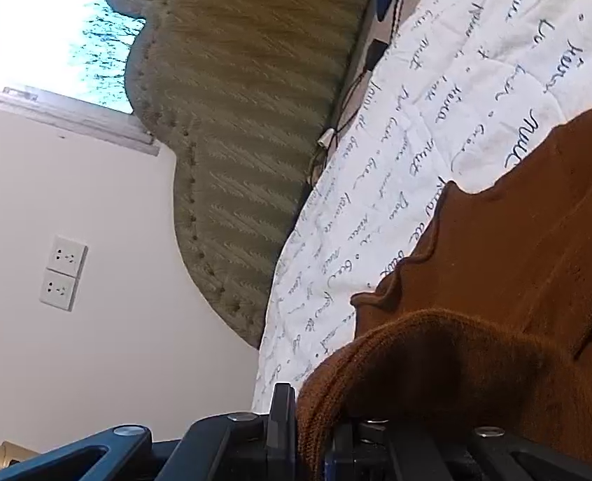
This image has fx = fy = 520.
camera-to-surface at x=15, y=10 distance: 128.7 cm
distance from camera to the surface at x=259, y=427: 10.1 cm
depth at the surface at x=308, y=233: 79.4 cm
farther from viewpoint the surface at x=170, y=211 vs the surface at x=422, y=71: The surface at x=170, y=211
line length the surface at x=76, y=371 to the surface at x=170, y=211: 47.6 cm
the surface at x=76, y=371 depth: 122.3 cm
range to the surface at x=24, y=432: 118.3 cm
